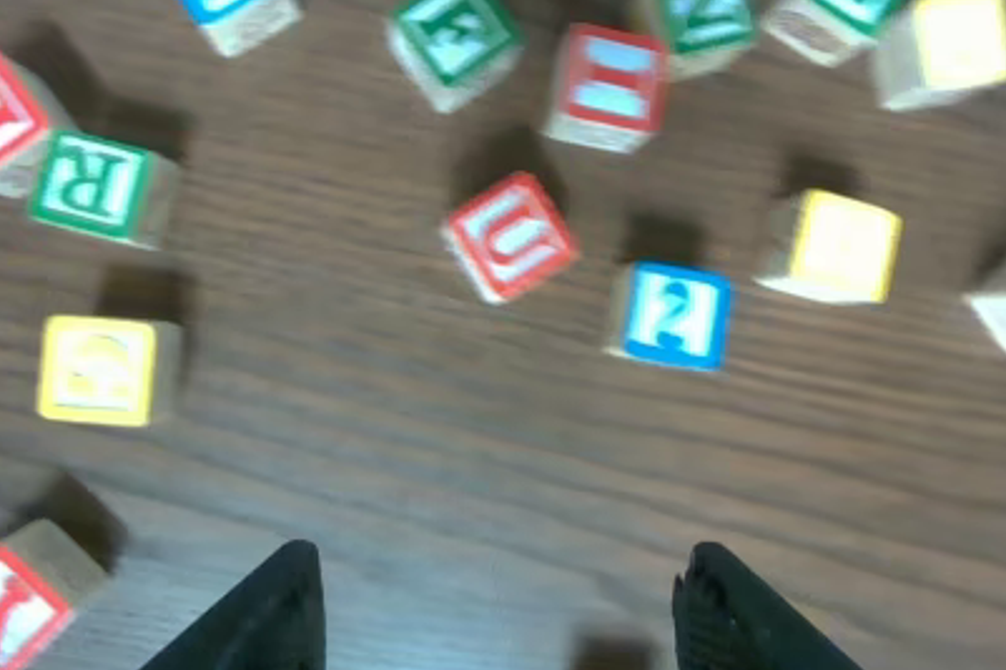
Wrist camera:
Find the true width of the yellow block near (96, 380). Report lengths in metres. around 0.033 m
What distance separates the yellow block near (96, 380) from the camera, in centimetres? around 23.6 cm
